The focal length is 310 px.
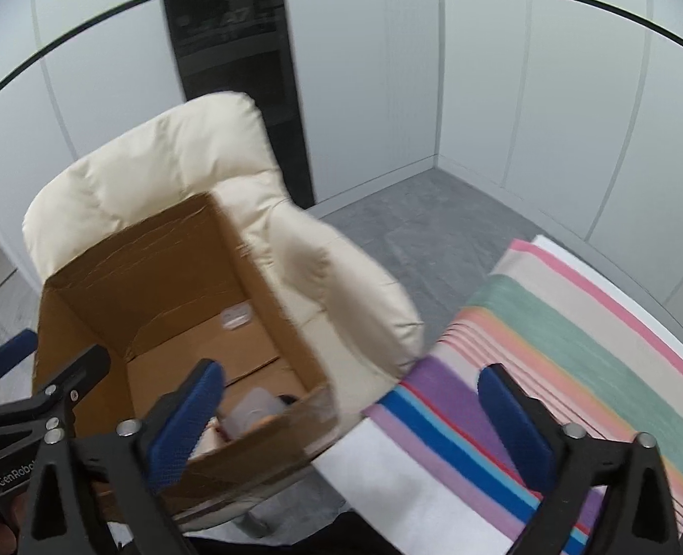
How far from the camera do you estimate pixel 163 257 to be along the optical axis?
37.2cm

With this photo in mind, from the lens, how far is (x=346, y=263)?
0.391 metres

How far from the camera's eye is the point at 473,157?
4.306ft

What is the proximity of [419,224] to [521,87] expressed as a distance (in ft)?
2.462

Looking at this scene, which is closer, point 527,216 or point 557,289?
point 557,289

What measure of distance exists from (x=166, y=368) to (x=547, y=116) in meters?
1.396

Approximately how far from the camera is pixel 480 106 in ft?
3.637

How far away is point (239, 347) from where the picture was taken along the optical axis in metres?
0.441

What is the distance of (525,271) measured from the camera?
0.440 m

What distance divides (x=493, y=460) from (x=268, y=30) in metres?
1.132

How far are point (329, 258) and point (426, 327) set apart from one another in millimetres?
615

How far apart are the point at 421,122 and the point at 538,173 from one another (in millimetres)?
603

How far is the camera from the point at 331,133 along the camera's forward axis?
1090mm

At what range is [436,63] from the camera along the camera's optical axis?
3.660 feet

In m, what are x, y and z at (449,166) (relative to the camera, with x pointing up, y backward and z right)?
(0.589, -1.476, 0.573)

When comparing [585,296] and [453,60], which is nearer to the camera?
[585,296]

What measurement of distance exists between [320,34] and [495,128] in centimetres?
83.6

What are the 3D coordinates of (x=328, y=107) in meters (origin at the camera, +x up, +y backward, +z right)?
(0.626, -1.004, -0.051)

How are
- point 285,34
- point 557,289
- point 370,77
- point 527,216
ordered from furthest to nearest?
1. point 527,216
2. point 370,77
3. point 285,34
4. point 557,289

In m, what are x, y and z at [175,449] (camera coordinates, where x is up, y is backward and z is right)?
(-0.049, -0.068, -0.048)

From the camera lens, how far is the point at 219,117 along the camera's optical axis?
45.7 centimetres

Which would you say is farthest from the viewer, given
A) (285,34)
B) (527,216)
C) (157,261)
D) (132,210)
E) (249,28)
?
(527,216)

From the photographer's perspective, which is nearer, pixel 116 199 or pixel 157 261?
pixel 157 261
